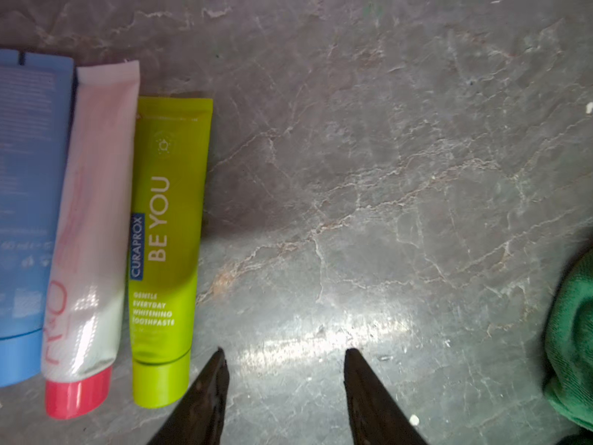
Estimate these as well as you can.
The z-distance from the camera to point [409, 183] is 6.5 inches.
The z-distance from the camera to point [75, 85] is 4.8 inches.
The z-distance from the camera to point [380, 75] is 6.0 inches.
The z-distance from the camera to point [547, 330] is 7.7 inches.
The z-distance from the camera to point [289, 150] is 5.9 inches.
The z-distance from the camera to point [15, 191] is 4.3 inches.
